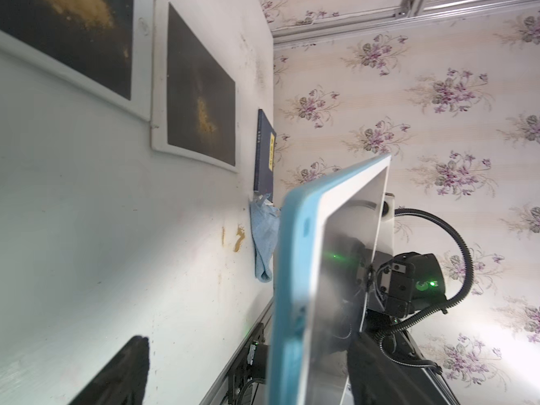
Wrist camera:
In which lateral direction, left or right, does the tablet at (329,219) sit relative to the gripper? right
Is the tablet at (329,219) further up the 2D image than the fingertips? yes
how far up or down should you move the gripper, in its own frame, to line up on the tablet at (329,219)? up: 39 mm
